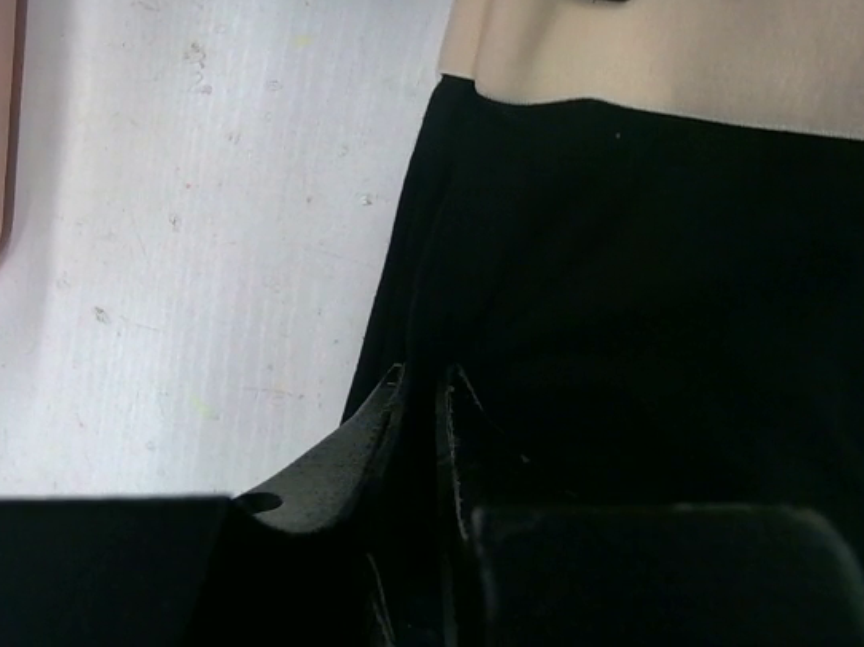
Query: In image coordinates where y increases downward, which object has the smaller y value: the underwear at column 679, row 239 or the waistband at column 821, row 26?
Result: the waistband
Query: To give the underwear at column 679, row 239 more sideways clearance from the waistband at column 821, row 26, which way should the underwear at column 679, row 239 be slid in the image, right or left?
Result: left
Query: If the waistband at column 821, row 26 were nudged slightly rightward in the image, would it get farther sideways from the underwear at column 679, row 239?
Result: yes
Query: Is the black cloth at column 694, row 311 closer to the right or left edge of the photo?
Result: right
